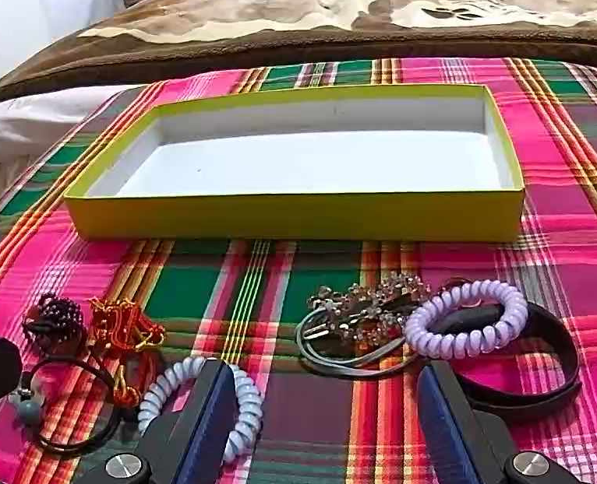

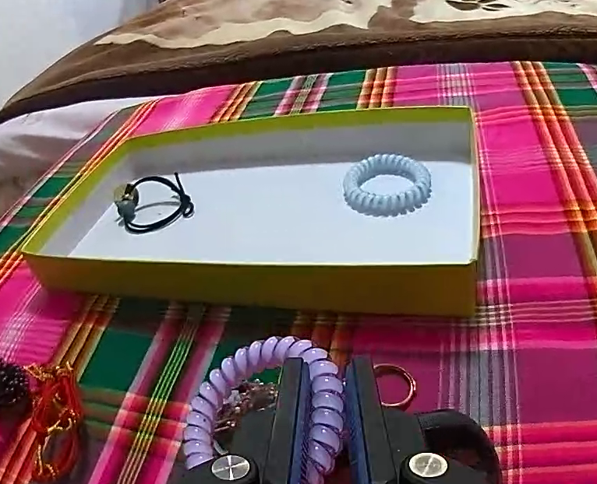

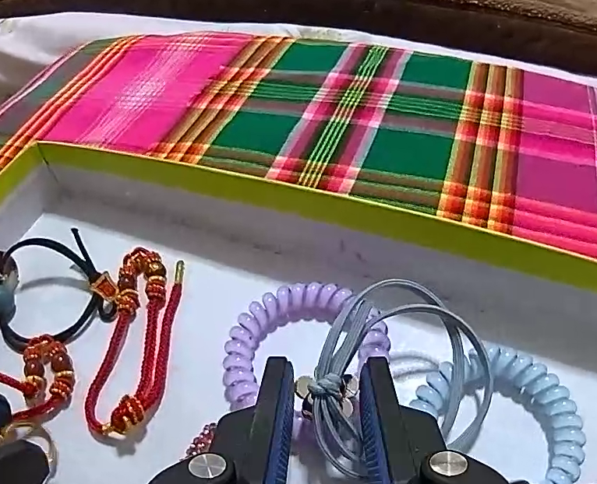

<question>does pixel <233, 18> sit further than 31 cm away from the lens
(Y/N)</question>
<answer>Y</answer>
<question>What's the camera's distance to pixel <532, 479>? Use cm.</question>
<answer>approx. 11.1 cm</answer>
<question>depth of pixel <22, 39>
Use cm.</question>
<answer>approx. 49.6 cm</answer>
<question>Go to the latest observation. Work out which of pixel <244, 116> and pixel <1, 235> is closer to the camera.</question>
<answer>pixel <1, 235></answer>
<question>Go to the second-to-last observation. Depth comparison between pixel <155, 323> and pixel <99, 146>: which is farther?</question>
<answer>pixel <99, 146></answer>
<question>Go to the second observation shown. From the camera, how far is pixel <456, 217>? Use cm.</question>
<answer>approx. 25.8 cm</answer>
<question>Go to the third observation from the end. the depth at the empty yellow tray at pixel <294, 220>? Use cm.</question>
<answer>approx. 25.7 cm</answer>
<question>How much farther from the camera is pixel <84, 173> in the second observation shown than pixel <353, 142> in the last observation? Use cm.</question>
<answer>21.6 cm</answer>
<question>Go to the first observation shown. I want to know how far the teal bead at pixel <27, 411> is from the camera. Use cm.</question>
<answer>approx. 18.6 cm</answer>
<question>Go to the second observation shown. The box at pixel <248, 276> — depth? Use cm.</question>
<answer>approx. 22.3 cm</answer>
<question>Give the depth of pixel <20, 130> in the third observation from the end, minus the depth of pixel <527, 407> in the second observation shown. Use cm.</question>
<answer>51.7 cm</answer>
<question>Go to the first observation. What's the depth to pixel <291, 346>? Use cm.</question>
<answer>approx. 21.1 cm</answer>
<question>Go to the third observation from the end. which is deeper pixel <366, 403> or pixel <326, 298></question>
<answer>pixel <326, 298></answer>
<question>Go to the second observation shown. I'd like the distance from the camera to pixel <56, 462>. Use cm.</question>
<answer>approx. 18.9 cm</answer>
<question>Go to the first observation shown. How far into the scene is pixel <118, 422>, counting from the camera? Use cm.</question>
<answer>approx. 18.9 cm</answer>
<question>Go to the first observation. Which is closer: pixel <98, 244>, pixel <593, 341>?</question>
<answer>pixel <593, 341></answer>
